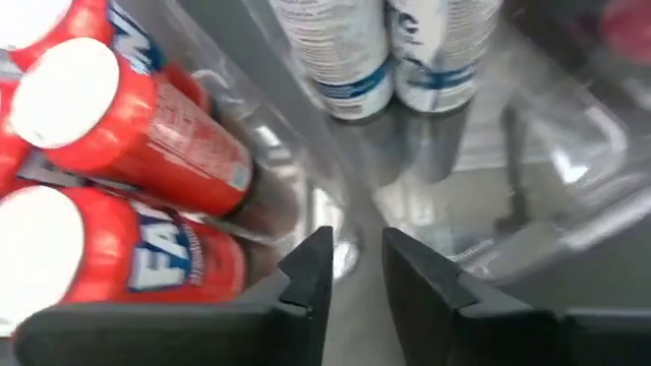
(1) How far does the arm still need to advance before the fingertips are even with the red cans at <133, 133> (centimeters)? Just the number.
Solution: 4.4
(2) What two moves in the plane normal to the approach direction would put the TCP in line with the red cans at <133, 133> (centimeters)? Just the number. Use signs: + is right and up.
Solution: -9.5, 2.8
